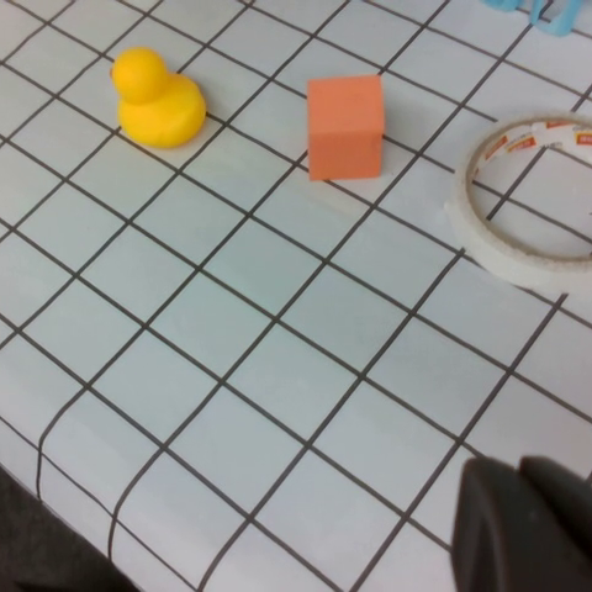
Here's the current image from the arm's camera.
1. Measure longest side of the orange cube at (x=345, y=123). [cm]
5.0cm.
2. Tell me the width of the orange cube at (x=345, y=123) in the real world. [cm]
3.5cm.
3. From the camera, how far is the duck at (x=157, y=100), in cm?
39.5cm.
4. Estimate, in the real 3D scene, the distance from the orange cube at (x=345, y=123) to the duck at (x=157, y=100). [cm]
10.3cm.
